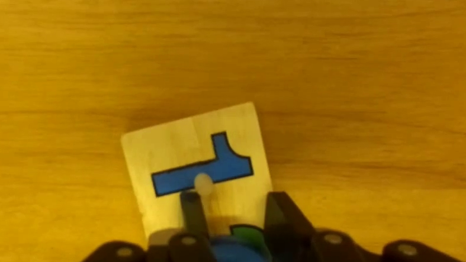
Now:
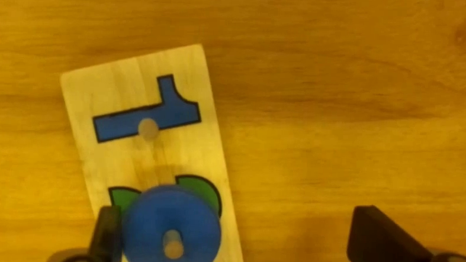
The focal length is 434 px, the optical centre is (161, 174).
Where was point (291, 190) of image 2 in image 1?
hidden
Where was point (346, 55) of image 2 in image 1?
[427, 126]
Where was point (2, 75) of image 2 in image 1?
[97, 135]
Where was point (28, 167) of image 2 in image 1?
[115, 218]
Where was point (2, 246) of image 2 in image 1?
out of view
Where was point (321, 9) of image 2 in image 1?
[403, 82]
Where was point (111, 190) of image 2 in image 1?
hidden
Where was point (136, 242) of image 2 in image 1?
out of view
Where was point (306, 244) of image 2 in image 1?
out of view
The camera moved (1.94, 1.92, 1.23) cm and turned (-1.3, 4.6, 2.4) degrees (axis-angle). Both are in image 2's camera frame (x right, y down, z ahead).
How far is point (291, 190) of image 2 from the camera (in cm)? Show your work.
Match in image 1: hidden, so can't triangulate
Estimated depth ≈ 18.3 cm
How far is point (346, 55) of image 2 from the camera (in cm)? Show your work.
Match in image 1: (427, 126)
Lens distortion: small
Without the rotation = (427, 126) rotated by (1.3, -4.6, -2.4) degrees = (380, 108)
Parallax in y = 108 − 55 = 53 px
Pixels from centre = 108 − 174 = -66 px
Depth = (focal length × move down − pixels from centre × move ahead) / parallax = (434 × 1.92 − (-66) × 1.23) / 53 = (833.28 − (-81.18)) / 53 = 914.46 / 53 = 17.3 cm
